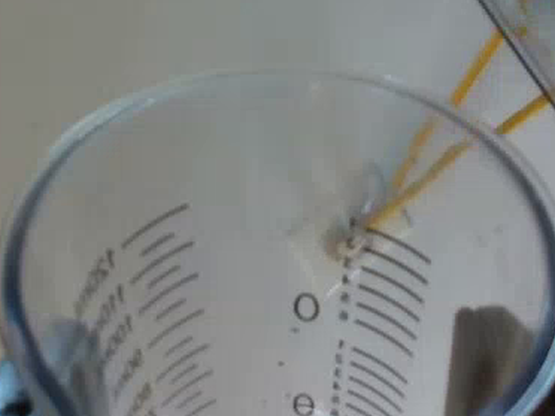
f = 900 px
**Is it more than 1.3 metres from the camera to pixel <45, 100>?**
no

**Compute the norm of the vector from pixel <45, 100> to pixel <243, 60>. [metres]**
about 0.181 metres

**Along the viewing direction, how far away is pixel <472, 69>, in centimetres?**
about 84.7 centimetres

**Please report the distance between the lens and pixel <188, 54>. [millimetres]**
about 810 millimetres

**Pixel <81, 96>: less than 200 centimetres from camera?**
yes

